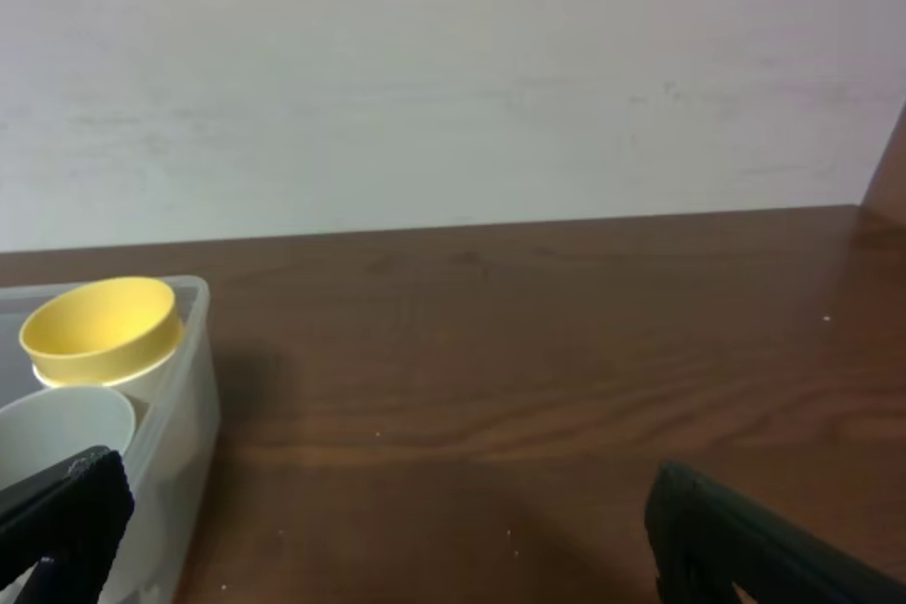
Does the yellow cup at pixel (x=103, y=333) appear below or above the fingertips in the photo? above
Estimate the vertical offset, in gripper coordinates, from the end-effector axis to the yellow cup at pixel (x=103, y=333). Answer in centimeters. 7.3 cm down
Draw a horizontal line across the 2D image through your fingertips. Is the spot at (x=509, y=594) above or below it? below
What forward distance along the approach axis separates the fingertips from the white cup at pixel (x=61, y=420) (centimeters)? 13.4 cm
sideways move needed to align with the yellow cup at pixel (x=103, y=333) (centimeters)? 15.7 cm left
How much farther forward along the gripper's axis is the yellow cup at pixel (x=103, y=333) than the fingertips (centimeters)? 19.8 cm
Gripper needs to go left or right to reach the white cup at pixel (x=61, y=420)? left
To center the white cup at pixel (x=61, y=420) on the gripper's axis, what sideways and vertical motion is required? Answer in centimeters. 15.0 cm left; 8.5 cm down
